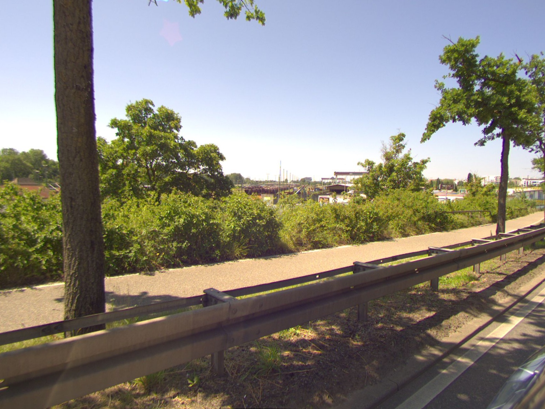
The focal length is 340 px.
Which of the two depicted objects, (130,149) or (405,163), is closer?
(130,149)

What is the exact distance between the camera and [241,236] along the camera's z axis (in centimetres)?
789

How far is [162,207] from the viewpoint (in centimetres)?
653

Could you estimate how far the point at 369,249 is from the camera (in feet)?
29.8

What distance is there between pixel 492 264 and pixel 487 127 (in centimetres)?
493

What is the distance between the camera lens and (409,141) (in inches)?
763

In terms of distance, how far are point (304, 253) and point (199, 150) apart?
21.4 ft

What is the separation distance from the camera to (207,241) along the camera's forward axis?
6889 millimetres

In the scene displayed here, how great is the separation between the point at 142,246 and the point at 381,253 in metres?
5.71

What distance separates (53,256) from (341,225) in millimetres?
7174

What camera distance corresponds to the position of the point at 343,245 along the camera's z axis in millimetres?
9479

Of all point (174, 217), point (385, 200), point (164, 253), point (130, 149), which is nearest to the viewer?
point (164, 253)

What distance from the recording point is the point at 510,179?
34.8ft

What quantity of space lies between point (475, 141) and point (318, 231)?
5.80 m

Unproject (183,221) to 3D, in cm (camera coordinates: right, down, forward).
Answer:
(-170, 32, 638)

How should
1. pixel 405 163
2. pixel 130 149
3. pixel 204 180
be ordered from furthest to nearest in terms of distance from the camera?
pixel 405 163 → pixel 204 180 → pixel 130 149

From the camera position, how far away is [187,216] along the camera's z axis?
6.43 m

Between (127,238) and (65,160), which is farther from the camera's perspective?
(127,238)

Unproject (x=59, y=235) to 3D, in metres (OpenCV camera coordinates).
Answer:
(-3.21, 0.45, 4.96)

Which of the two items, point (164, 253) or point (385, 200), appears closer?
point (164, 253)

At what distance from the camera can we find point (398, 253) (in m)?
8.70

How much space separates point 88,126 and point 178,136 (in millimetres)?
10657

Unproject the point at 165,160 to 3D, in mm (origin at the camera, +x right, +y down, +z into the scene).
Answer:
(-3654, -1445, 11324)
